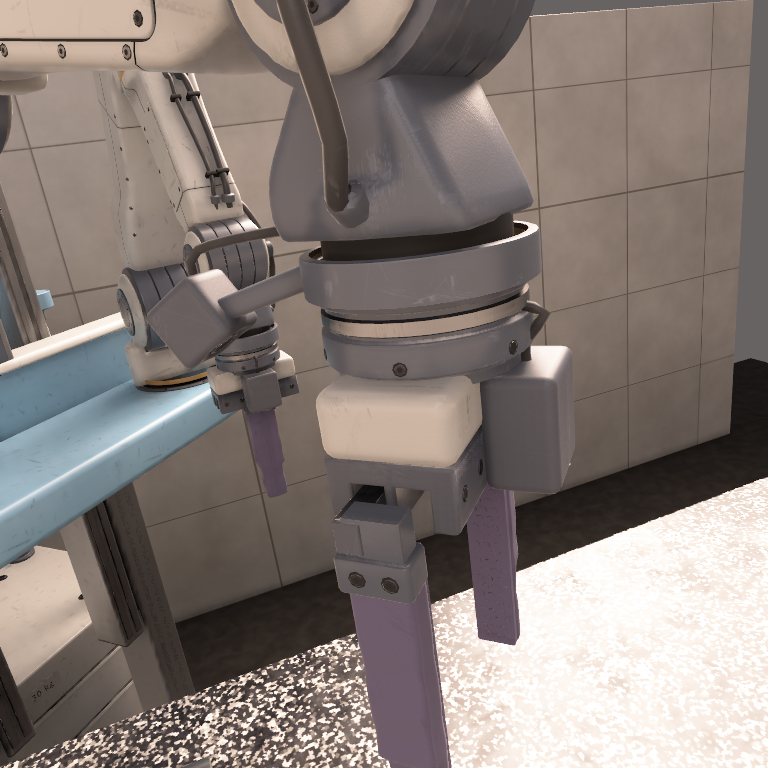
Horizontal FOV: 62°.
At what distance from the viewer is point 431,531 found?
2243 mm

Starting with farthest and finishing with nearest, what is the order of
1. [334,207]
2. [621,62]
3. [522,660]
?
[621,62], [522,660], [334,207]

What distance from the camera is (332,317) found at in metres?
0.179

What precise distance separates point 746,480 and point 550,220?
1198 millimetres

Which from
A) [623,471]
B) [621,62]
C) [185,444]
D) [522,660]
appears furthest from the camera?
[623,471]

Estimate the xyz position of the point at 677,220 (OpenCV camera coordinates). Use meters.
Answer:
(1.042, -0.581, 2.264)

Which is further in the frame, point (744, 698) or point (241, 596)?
point (241, 596)

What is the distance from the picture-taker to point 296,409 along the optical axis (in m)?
1.936

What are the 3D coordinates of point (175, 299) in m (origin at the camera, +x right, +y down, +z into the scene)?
(-0.068, -0.027, 0.207)

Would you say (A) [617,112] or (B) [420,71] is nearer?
(B) [420,71]

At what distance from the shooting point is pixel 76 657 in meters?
1.027

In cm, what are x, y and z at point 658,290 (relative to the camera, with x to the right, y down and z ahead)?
(99.8, -34.0, 231.9)

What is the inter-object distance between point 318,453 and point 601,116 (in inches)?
55.28

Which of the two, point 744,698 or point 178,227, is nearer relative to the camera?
point 744,698

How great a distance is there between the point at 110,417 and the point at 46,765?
35.6cm

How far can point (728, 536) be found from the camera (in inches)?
26.47

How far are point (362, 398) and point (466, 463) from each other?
0.033 m

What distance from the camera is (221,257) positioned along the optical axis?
1.867 ft

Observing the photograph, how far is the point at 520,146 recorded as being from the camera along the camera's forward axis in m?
1.969

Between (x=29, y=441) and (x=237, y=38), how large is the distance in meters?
0.650

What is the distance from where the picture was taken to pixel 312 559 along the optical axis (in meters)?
2.099

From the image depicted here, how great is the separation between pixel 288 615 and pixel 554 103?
177.5 cm

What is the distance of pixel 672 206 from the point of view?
88.18 inches
